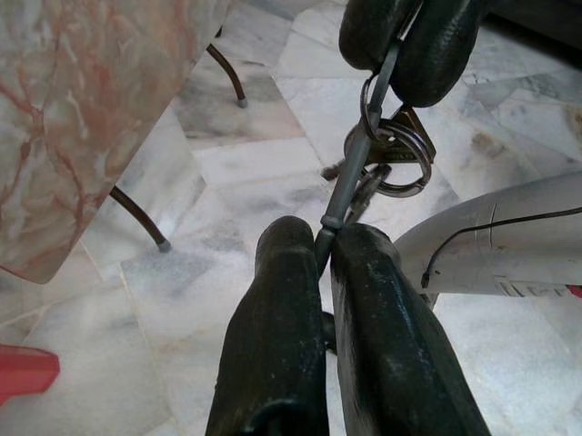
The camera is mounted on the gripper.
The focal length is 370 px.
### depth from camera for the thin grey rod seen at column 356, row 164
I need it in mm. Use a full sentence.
Measured from the camera, the thin grey rod seen at column 356, row 164 is 104 millimeters away.

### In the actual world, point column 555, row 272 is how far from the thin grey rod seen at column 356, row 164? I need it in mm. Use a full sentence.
The segment joining point column 555, row 272 and the thin grey rod seen at column 356, row 164 has a length of 276 millimeters.

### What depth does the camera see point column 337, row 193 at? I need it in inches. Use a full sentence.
Relative to the camera, point column 337, row 193 sits at a depth of 4.1 inches.

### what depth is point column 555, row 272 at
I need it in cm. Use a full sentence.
Point column 555, row 272 has a depth from the camera of 29.4 centimeters.

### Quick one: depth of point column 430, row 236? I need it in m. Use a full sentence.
From where the picture was taken, point column 430, row 236 is about 0.396 meters away.

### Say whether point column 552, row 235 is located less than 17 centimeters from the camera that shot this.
no

